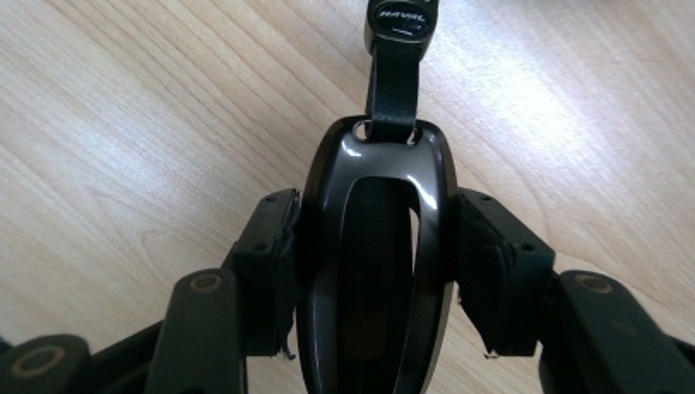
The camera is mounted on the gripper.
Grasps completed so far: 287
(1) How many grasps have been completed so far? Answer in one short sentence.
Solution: So far, 287 grasps have been completed.
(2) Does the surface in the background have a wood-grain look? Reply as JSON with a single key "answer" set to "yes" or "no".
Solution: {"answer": "yes"}
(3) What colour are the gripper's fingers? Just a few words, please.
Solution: Black or very dark grey
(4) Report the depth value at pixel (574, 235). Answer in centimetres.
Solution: 16.7 cm
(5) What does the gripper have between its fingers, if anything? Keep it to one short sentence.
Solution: It is holding a glossy, dark key fob or fob case.
